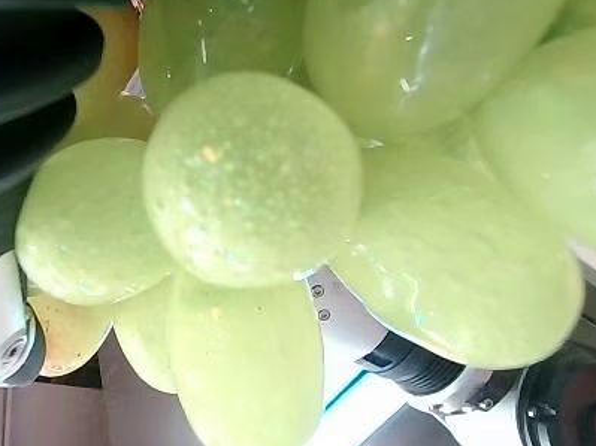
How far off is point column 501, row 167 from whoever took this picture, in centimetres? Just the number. 6.9
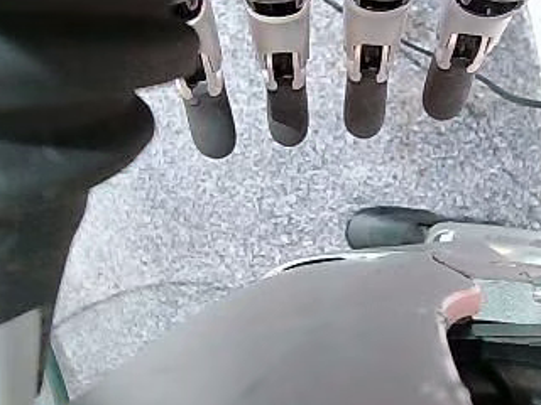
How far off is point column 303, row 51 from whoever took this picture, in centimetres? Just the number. 17.1
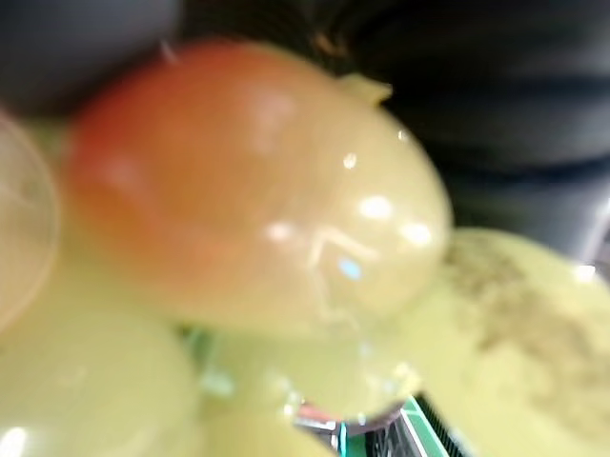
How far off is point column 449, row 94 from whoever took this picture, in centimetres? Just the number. 6.3
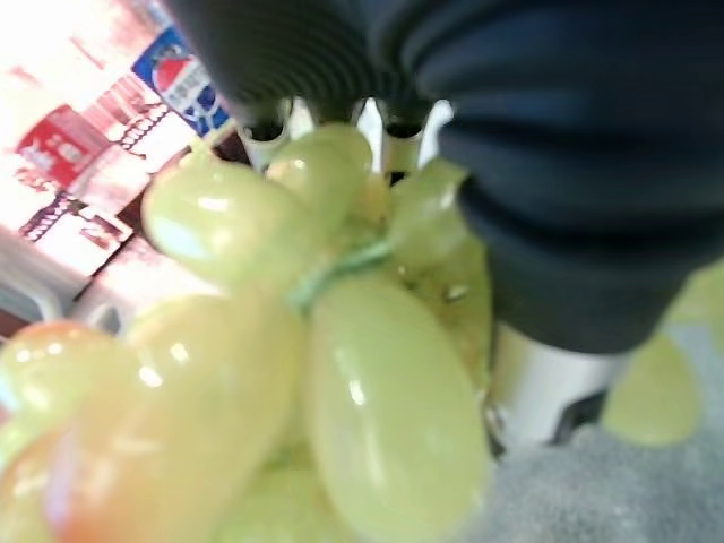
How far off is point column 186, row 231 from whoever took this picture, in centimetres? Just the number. 7.7
